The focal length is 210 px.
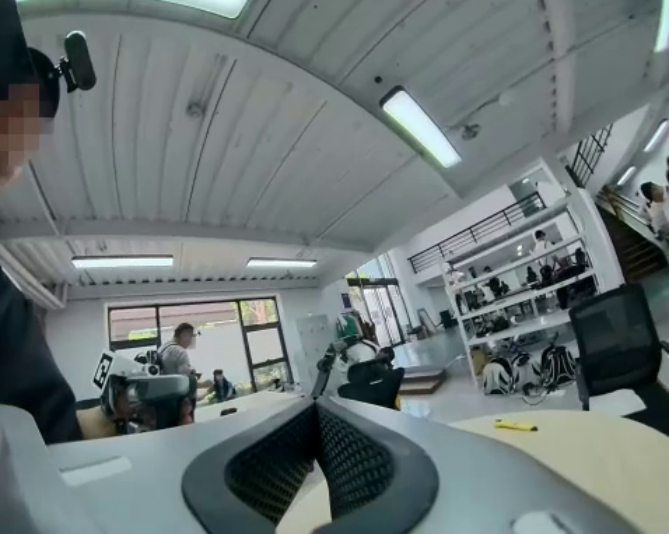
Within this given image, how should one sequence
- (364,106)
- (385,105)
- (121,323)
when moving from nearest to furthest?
(385,105) < (364,106) < (121,323)

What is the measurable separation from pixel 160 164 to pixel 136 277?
2487mm

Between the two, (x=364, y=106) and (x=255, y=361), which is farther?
(x=255, y=361)

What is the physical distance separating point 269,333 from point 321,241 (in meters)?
2.532

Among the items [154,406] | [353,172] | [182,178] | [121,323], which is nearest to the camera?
[154,406]

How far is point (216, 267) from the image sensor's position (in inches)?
133.58

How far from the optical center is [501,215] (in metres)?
7.130

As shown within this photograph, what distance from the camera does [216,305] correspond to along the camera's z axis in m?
3.991

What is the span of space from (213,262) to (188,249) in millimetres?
602

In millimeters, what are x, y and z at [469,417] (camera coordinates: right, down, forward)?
(1504, 1559, 1738)

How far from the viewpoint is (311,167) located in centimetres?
208.0

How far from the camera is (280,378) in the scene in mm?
4199

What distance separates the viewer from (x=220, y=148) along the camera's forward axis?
1527mm

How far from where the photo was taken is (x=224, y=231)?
2437 mm

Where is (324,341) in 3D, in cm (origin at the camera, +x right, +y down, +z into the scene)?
(-22.3, 168.6, 454.1)

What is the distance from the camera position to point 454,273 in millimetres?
2805

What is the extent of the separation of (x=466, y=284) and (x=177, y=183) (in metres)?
3.571

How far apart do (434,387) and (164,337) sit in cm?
482.3

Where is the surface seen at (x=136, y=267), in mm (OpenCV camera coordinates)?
(-3019, -82, 2463)

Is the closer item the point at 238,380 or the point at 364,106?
the point at 364,106

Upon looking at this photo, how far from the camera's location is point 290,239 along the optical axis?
10.216ft

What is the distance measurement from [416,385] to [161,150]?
14.247 feet
